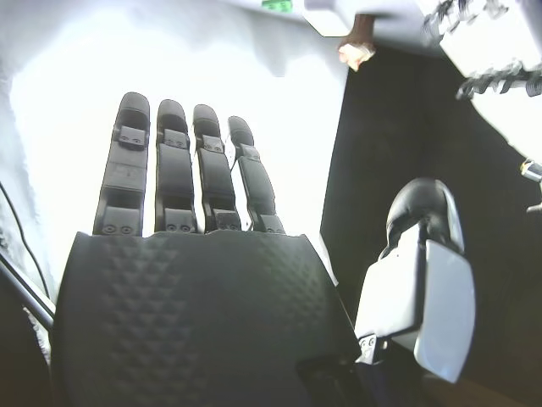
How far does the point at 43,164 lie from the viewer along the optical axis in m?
0.421

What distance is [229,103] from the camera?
1.741ft

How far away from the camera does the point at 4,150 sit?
39.9cm

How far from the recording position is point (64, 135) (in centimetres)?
42.2

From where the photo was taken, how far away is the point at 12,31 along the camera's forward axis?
1.186 feet

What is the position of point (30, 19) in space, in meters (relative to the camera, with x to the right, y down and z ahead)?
(-0.342, -0.279, 0.366)

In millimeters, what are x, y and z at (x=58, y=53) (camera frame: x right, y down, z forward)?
(-319, -244, 390)

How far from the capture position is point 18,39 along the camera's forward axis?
0.366 m

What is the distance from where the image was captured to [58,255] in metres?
0.466

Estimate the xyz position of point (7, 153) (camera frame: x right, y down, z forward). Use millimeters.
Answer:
(-403, -103, 401)

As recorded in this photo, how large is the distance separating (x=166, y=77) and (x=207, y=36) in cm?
10.5

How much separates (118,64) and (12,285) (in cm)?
37.4

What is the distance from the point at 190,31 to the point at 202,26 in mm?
26

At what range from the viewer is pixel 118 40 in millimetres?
420

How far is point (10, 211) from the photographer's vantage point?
1.383 feet

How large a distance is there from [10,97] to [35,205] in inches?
6.27

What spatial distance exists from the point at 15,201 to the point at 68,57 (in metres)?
0.232

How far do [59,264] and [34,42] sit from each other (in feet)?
1.107
